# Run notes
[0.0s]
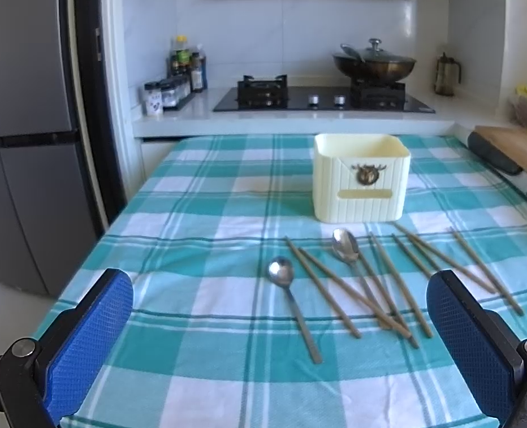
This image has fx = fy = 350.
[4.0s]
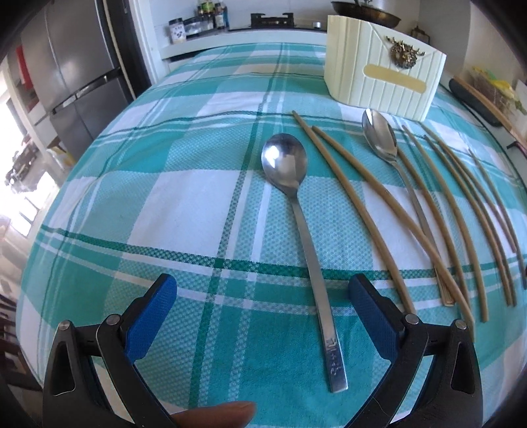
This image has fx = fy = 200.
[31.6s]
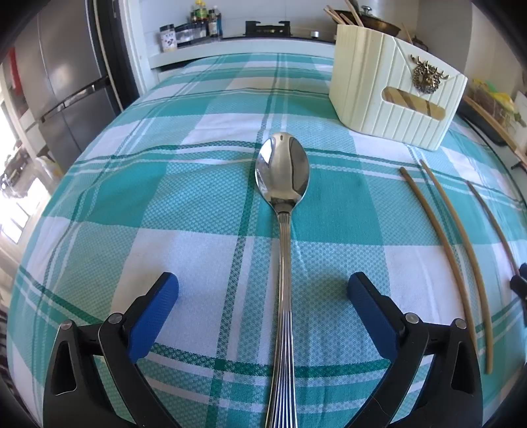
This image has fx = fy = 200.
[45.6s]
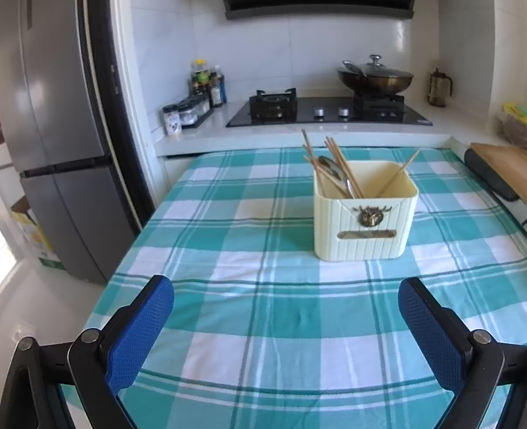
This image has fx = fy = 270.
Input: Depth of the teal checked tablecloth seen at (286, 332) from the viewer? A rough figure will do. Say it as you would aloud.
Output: three hundred forty-four millimetres
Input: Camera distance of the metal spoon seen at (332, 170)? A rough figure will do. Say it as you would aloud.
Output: four hundred fifty-two millimetres
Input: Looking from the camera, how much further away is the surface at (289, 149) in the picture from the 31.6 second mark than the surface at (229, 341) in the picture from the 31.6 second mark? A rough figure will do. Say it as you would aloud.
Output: fifty-six millimetres
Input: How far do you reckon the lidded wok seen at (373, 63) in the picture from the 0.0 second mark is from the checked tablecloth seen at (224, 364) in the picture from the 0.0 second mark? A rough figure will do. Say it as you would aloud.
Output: one thousand forty-eight millimetres
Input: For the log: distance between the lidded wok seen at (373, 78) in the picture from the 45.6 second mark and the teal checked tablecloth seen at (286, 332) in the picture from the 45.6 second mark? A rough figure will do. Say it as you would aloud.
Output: eight hundred sixty-nine millimetres
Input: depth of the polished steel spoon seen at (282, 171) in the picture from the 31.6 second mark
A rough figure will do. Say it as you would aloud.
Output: one hundred forty-four millimetres
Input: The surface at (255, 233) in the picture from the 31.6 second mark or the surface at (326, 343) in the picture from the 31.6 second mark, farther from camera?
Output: the surface at (255, 233) in the picture from the 31.6 second mark
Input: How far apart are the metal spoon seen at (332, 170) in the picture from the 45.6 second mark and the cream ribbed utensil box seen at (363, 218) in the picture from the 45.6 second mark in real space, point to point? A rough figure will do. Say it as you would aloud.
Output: one hundred fourteen millimetres
